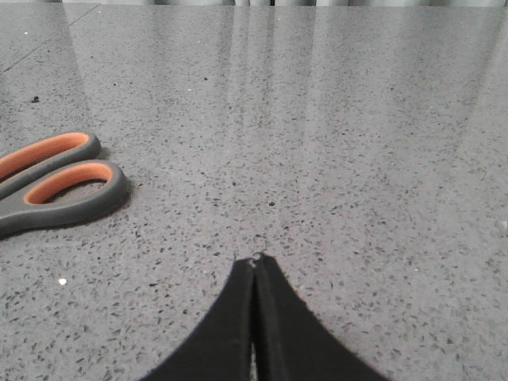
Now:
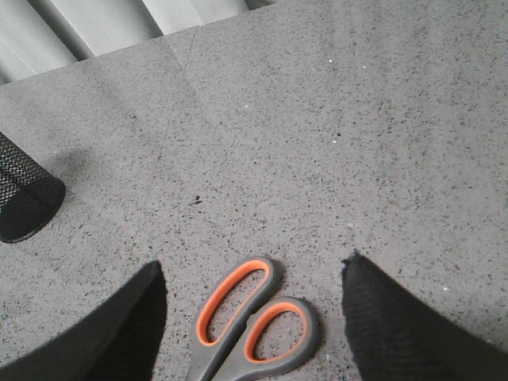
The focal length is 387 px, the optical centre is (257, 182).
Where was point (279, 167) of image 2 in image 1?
[138, 89]
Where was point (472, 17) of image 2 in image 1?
[336, 38]
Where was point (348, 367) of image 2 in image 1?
[146, 224]
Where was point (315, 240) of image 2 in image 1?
[153, 137]
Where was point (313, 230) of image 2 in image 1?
[154, 131]
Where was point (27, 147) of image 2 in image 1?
out of view
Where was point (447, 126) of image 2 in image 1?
[299, 86]
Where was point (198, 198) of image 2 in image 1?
[37, 99]
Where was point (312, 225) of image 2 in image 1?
[154, 128]
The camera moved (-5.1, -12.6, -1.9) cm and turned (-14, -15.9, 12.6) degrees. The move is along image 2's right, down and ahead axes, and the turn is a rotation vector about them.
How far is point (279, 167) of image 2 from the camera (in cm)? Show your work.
Same point in image 1: (138, 89)
Lens distortion: small
Without the rotation = (138, 89) rotated by (14, 15.9, -12.6) degrees = (215, 7)
Disparity in y = 7 - 167 = -160 px
Pixels from centre = 7 - 182 = -175 px
Depth = (focal length * move down - pixels from centre * move ahead) / disparity = (387 * (-12.6) - (-175) * (-1.9)) / (-160) = (-4876.2 - 332.5) / (-160) = -5208.7 / (-160) = 32.6 cm
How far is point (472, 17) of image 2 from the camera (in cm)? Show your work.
Same point in image 1: (336, 38)
Lens distortion: small
Without the rotation = (336, 38) rotated by (14, 15.9, -12.6) degrees = (424, -137)
Disparity in y = -137 - 17 = -154 px
Pixels from centre = -137 - 182 = -319 px
Depth = (focal length * move down - pixels from centre * move ahead) / disparity = (387 * (-12.6) - (-319) * (-1.9)) / (-154) = (-4876.2 - 606.1) / (-154) = -5482.3 / (-154) = 35.6 cm
